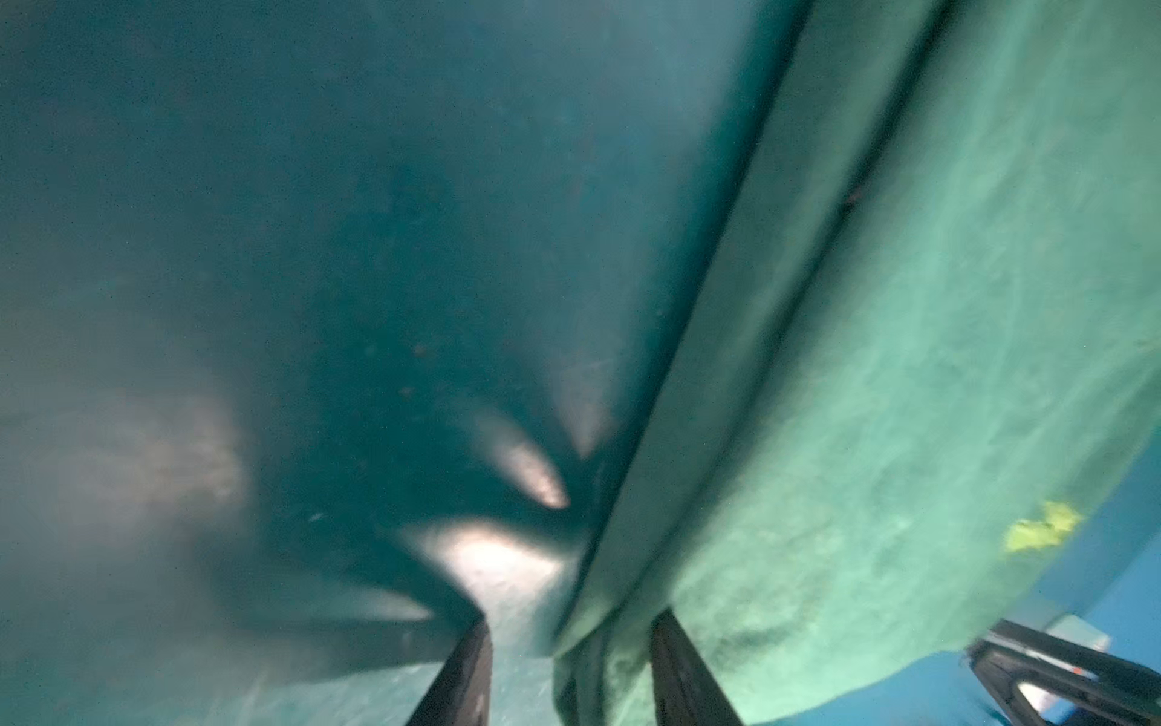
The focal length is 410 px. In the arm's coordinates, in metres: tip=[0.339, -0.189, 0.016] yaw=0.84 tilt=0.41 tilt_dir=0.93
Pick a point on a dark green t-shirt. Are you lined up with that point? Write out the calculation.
Dark green t-shirt: pixel (880, 377)
Where the gripper would land: (572, 608)
Error right in the picture ≈ 0.063 m
Error up in the picture ≈ 0.050 m
Picture right, in the arm's axes = (cos(yaw), sin(yaw)) = (cos(0.84), sin(0.84)) = (0.667, 0.745)
Picture up, in the arm's axes = (-sin(yaw), cos(yaw)) = (-0.745, 0.667)
Move = error right × picture right + error up × picture up = 0.063 × (0.667, 0.745) + 0.050 × (-0.745, 0.667) = (0.005, 0.080) m
New position = tip + move = (0.339, -0.189) + (0.005, 0.080) = (0.344, -0.109) m
Length of the move = √(0.005² + 0.080²) = 0.080 m
Lined up (within 0.02 m)? 0.080 ≥ 0.02, so no
